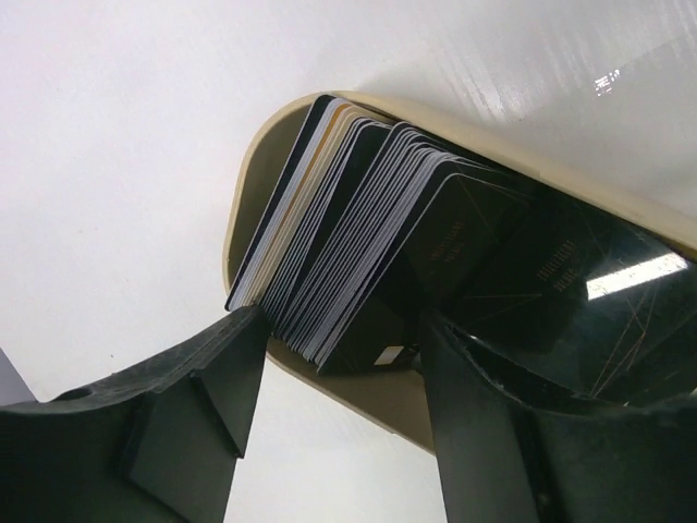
1. What's the depth to the surface at [312, 56]?
15.8 cm
2. Looking at this photo, what's the depth of the surface at [339, 124]?
11.8 cm
3. Are the camera and the surface at [306, 439] separated by more than 60 cm?
No
4. Which has the larger depth value, the surface at [259, 430] or the surface at [576, 433]?
The surface at [259, 430]
5. I need the actual distance from the surface at [576, 433] to the surface at [306, 439], not the on-screen one.
20.8 cm
6. How far is the surface at [377, 314] from me, looking through this camera?
13.3 cm
